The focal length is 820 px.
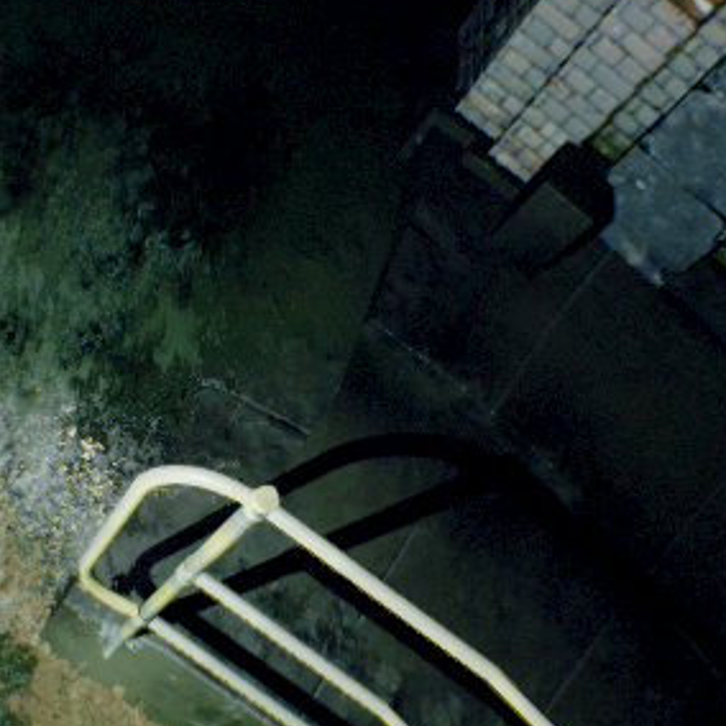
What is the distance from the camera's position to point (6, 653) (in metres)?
4.38

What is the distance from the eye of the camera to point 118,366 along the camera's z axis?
12.0ft

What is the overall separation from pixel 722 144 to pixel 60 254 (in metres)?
3.23

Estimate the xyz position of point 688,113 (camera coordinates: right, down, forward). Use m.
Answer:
(1.52, -1.16, 4.39)

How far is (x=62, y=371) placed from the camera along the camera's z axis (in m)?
3.52

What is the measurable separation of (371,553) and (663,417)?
2053mm

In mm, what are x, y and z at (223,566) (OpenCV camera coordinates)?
(-560, 810, 3113)

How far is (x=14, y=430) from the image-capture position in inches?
131

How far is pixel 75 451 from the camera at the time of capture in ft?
11.3

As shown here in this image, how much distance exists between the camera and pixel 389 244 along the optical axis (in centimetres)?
472

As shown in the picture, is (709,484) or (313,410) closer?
(313,410)

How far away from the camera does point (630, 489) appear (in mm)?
4437

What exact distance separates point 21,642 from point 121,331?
192 cm

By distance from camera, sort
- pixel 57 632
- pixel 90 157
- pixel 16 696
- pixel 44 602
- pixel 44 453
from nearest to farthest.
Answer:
pixel 57 632
pixel 44 453
pixel 44 602
pixel 90 157
pixel 16 696

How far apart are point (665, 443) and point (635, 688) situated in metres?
1.39

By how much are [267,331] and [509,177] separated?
5.94ft

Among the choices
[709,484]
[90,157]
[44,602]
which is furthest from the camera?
[709,484]

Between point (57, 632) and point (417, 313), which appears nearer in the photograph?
point (57, 632)

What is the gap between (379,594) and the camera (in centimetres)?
197

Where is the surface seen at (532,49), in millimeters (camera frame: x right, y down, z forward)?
(840, -1607, 4699)

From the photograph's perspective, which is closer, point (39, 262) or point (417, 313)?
point (39, 262)

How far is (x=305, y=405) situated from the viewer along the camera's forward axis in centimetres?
380

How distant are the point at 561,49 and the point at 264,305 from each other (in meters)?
2.07
